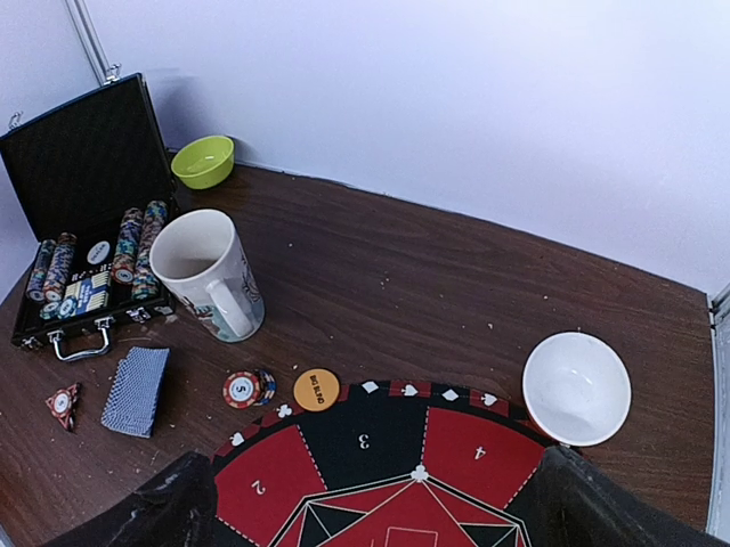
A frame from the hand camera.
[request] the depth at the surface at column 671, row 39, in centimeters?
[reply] The depth is 25.3 cm.
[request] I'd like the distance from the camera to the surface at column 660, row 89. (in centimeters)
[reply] Its depth is about 29.5 cm.
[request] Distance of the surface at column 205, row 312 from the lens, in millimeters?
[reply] Roughly 366 mm from the viewpoint.
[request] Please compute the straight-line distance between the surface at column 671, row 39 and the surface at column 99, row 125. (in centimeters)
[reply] About 74.8 cm, straight-line.
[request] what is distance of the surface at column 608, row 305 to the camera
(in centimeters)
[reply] 43.0 cm, roughly.
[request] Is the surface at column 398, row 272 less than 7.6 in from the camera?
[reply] No.
